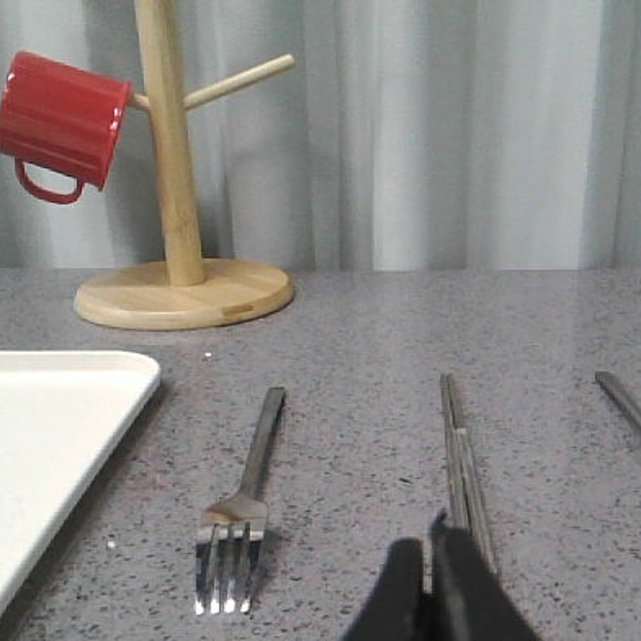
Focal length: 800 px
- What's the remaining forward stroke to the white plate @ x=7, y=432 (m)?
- 0.249 m
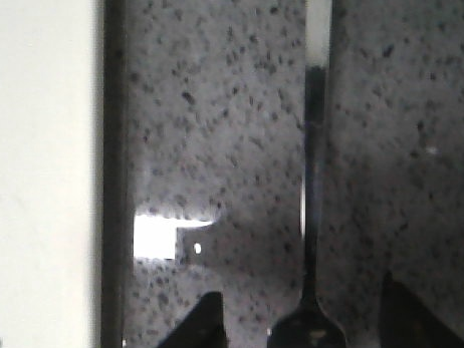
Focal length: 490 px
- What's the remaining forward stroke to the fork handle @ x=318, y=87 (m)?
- 0.051 m
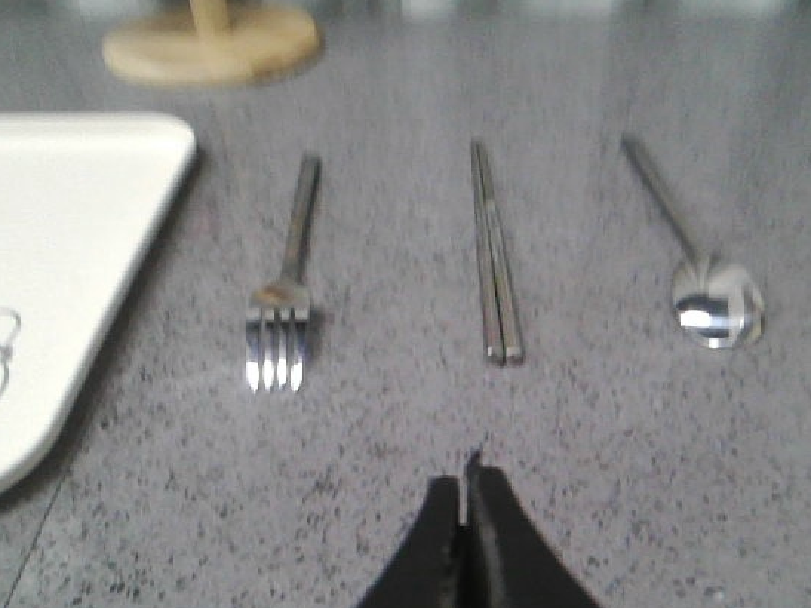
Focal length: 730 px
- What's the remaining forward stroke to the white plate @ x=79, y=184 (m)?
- 0.277 m
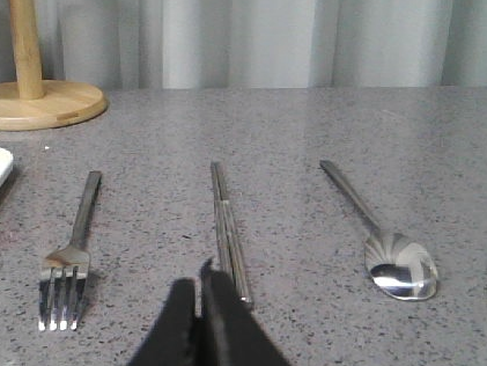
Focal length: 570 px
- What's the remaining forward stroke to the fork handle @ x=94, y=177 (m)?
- 0.294 m
